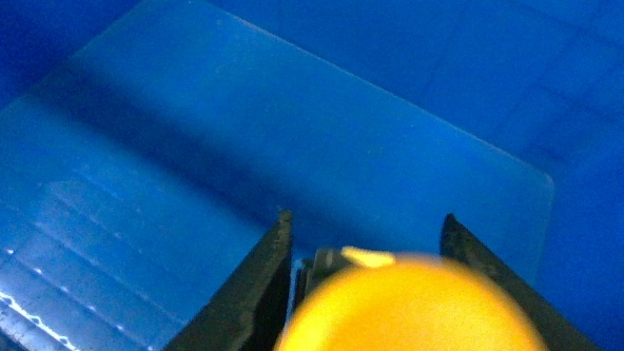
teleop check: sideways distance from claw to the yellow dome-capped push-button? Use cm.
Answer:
right 0.4 centimeters
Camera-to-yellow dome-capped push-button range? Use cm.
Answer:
5.6 centimeters
